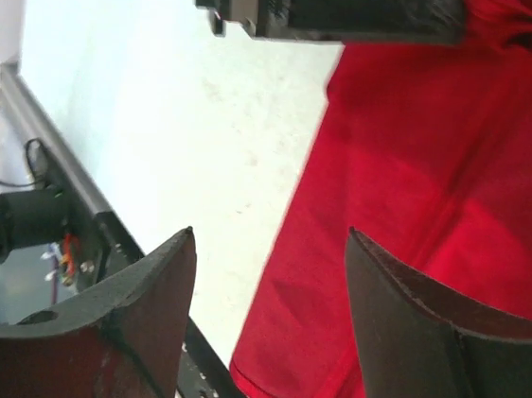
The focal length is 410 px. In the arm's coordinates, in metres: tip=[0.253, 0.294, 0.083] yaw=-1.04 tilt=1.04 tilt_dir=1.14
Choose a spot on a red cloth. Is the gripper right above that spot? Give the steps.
Red cloth: pixel (492, 152)
Where the gripper would land: (371, 213)
Error right in the image ≈ 0.053 m
Error up in the image ≈ 0.031 m
Image right, in the arm's axes = (cos(yaw), sin(yaw)) = (cos(-1.04), sin(-1.04)) = (0.506, -0.862)
Image up, in the arm's axes = (-sin(yaw), cos(yaw)) = (0.862, 0.506)
Move = error right × image right + error up × image up = 0.053 × (0.506, -0.862) + 0.031 × (0.862, 0.506) = (0.054, -0.030) m
Target = tip + move = (0.253, 0.294) + (0.054, -0.030) = (0.307, 0.264) m
Length of the move = √(0.054² + (-0.030)²) = 0.062 m
Lined up (within 0.02 m)? 0.062 ≥ 0.02, so no
